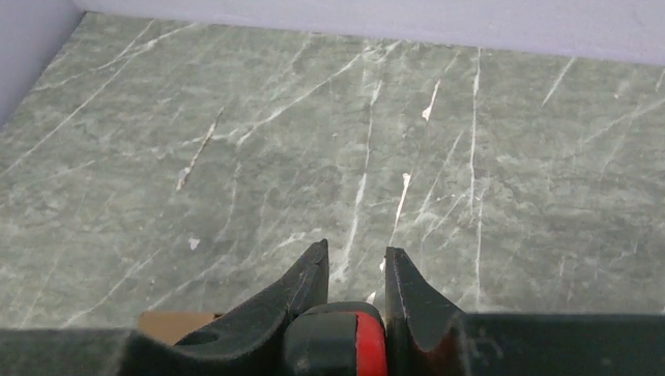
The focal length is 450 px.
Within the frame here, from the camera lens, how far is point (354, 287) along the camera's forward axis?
37.0 centimetres

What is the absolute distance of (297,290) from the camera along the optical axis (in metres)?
0.103

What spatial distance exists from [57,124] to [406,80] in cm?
41.1

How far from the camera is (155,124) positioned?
1.701 feet

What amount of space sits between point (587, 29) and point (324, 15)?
0.889ft

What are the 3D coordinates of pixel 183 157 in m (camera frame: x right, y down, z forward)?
(-0.153, -0.031, 0.485)

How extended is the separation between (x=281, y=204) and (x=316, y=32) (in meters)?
0.218

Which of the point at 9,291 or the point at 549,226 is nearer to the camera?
the point at 549,226

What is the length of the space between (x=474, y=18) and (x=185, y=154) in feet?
1.065

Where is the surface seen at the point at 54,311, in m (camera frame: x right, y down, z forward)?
(-0.256, 0.114, 0.437)

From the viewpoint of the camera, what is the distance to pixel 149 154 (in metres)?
0.499

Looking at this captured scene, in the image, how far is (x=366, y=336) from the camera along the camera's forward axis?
7.9 centimetres

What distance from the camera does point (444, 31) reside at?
18.12 inches

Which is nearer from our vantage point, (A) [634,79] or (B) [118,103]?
(A) [634,79]

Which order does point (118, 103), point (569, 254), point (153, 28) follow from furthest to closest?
1. point (153, 28)
2. point (118, 103)
3. point (569, 254)

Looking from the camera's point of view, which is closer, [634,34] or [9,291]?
[634,34]

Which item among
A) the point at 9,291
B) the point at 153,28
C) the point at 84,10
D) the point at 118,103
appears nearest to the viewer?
the point at 9,291

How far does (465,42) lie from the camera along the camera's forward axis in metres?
0.458

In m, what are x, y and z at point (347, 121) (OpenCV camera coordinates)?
(0.016, -0.066, 0.452)

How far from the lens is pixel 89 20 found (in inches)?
25.40

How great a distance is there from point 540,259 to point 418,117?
17.5 centimetres

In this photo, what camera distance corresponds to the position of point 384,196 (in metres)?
0.402

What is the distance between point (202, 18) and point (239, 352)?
1.930 feet
